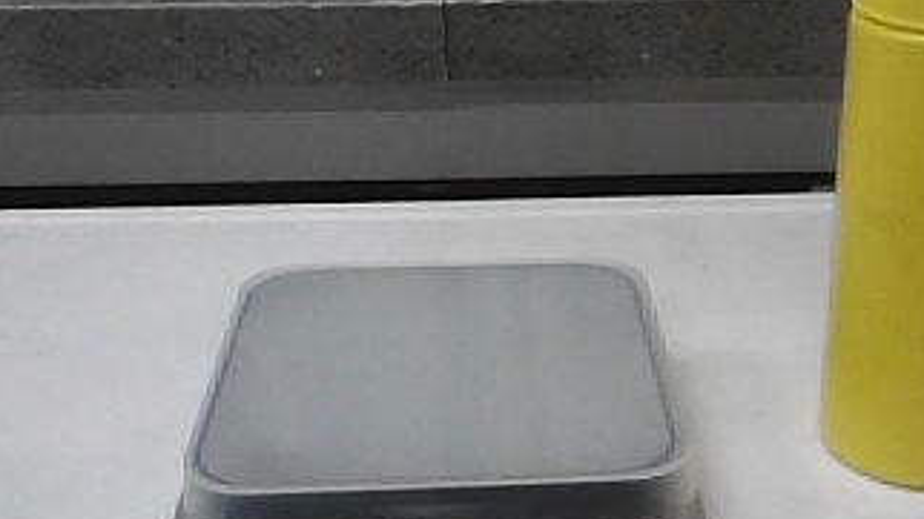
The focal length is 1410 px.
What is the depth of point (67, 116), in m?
0.662
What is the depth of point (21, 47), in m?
0.632
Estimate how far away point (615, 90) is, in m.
0.664
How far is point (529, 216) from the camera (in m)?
0.643
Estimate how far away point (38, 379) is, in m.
0.507
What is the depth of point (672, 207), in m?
0.648
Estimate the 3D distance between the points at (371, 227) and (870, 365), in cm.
27.6
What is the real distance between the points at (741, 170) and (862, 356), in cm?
25.8
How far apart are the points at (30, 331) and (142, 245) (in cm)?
8.7
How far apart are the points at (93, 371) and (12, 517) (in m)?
0.092
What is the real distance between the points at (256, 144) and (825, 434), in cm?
33.1
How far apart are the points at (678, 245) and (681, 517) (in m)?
0.242
